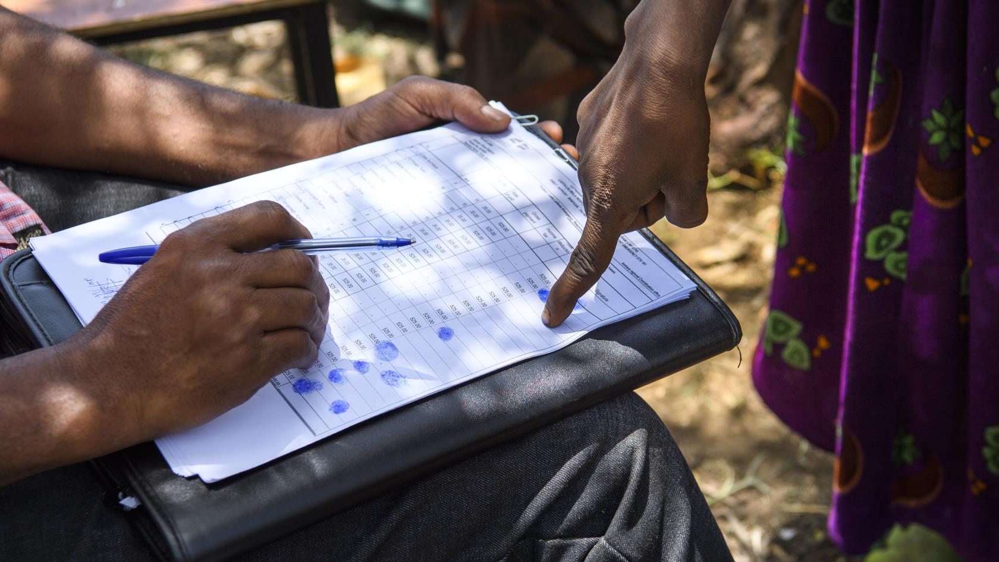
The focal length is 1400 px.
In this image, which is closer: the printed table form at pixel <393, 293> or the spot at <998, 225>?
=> printed table form at pixel <393, 293>
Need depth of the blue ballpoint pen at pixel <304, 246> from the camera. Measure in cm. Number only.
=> 63.8
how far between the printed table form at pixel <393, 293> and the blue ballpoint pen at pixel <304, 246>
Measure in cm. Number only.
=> 4.9
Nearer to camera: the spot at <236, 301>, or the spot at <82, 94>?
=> spot at <236, 301>
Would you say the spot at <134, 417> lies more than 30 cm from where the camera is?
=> Yes.
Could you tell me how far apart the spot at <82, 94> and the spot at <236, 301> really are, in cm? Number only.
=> 24.5
